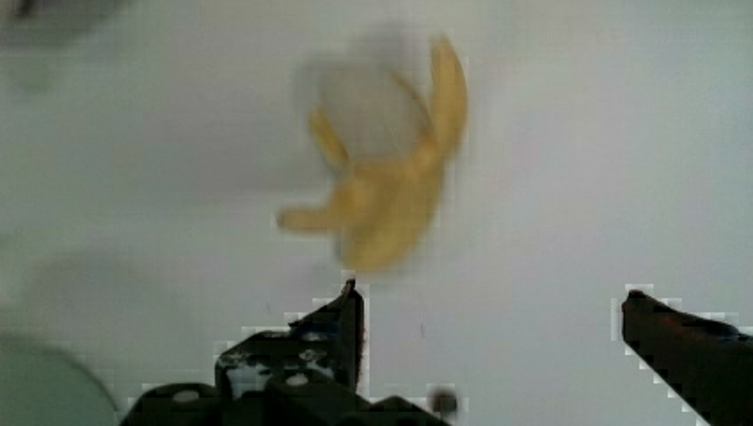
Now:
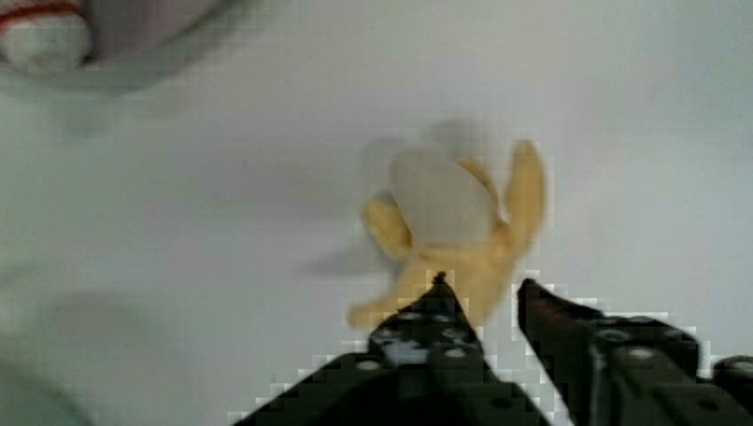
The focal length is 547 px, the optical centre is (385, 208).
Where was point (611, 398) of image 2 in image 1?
on the gripper
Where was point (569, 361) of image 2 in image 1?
on the gripper
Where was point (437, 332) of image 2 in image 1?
on the gripper
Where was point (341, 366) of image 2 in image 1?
on the gripper
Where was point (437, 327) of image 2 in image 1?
on the gripper
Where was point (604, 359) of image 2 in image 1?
on the gripper
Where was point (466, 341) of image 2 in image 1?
on the gripper
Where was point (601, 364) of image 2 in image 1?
on the gripper
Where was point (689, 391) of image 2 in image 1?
on the gripper
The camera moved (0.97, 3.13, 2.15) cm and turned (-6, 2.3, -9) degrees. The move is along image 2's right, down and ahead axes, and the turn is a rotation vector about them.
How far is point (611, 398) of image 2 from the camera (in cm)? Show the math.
Same point in image 1: it moves with the camera, so can't triangulate
Depth by eye ≈ 12.2 cm
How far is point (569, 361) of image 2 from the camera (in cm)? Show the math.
Same point in image 1: it moves with the camera, so can't triangulate
Depth by eye ≈ 14.0 cm
